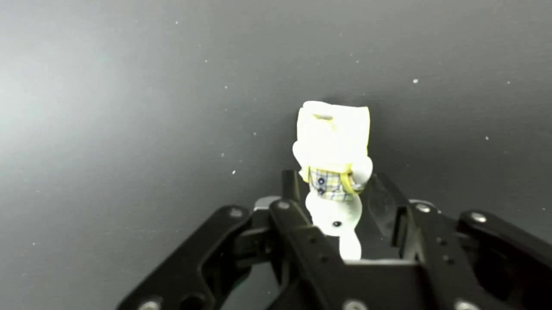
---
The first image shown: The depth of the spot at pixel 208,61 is 17.7 cm.
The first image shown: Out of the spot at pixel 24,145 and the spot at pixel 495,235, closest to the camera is the spot at pixel 495,235.
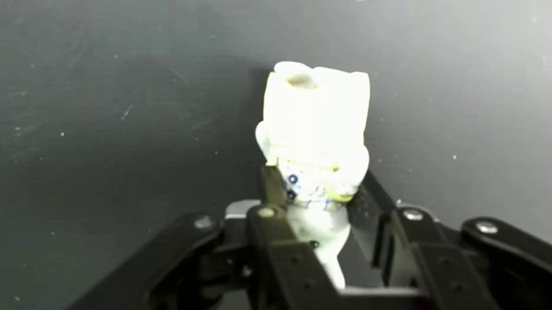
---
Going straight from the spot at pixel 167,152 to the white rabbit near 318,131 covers 6.8 cm.
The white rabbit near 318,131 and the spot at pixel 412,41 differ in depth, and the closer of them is the white rabbit near 318,131.
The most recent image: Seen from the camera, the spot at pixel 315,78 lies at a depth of 15.8 cm.
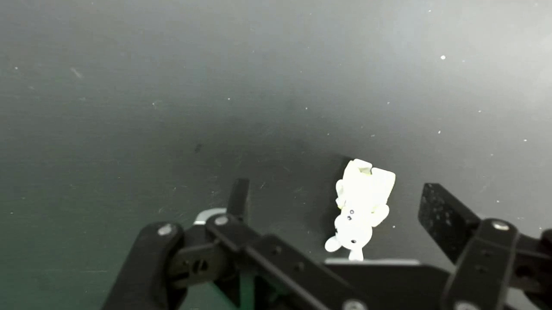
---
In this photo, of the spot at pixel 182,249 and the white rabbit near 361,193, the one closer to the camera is the spot at pixel 182,249.
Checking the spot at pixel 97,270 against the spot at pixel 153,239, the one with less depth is the spot at pixel 153,239.
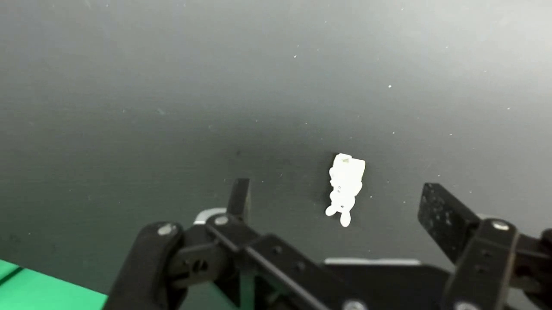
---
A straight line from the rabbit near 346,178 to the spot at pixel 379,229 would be 11.3 cm long.
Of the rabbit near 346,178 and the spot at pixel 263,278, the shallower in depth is the spot at pixel 263,278.
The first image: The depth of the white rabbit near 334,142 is 16.6 cm.
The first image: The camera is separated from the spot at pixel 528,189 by 20.8 cm.
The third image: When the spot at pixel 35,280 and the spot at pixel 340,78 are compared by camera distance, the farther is the spot at pixel 35,280.
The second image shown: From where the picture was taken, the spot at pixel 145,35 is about 16.9 cm away.
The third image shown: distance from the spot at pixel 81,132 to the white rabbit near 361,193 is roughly 25.0 cm
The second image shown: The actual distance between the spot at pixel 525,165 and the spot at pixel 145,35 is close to 17.5 cm.
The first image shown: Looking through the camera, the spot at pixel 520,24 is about 17.7 cm away.
